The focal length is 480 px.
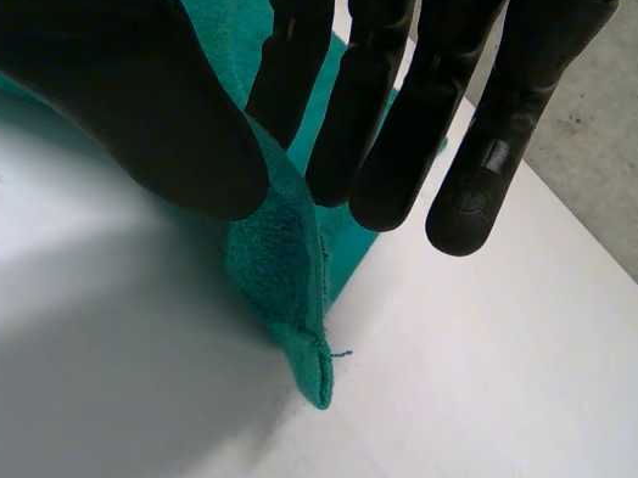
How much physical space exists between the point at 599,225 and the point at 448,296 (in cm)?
39.6

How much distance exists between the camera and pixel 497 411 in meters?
0.286

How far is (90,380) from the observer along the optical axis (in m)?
0.174

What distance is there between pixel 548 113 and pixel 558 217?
137 mm

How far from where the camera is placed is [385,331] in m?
0.273

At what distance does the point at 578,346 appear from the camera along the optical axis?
1.260 feet

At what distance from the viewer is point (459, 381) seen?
284mm

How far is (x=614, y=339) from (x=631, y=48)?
1.120ft

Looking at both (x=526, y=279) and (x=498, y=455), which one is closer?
(x=498, y=455)

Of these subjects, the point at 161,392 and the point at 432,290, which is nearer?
the point at 161,392

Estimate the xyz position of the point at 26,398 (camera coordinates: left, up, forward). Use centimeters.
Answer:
(10.2, -5.5, 16.3)

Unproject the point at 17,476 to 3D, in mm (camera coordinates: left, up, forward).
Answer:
(95, -75, 148)

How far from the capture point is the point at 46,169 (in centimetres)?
21.0

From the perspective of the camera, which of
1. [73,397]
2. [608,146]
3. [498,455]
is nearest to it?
[73,397]

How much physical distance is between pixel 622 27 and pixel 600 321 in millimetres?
346

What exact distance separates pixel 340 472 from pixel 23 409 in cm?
12.9

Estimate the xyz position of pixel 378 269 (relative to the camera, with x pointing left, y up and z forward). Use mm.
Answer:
(-36, -19, 296)

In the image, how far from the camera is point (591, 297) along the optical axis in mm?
470

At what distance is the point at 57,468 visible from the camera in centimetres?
15.4

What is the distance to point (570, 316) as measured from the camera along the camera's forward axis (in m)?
0.410

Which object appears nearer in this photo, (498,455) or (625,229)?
(498,455)

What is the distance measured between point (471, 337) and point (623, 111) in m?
0.422

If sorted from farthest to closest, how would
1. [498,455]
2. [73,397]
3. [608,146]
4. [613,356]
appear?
[608,146] → [613,356] → [498,455] → [73,397]
